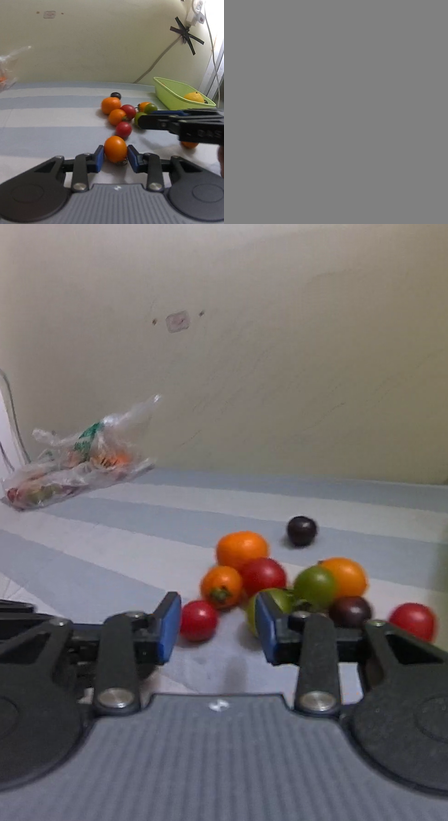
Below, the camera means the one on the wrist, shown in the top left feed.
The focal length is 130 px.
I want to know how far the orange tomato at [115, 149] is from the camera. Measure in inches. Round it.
5

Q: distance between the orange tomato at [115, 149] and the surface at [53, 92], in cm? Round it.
24

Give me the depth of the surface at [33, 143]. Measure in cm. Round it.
16

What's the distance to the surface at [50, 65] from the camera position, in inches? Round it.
14

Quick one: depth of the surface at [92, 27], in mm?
317

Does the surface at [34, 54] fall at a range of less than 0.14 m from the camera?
nope

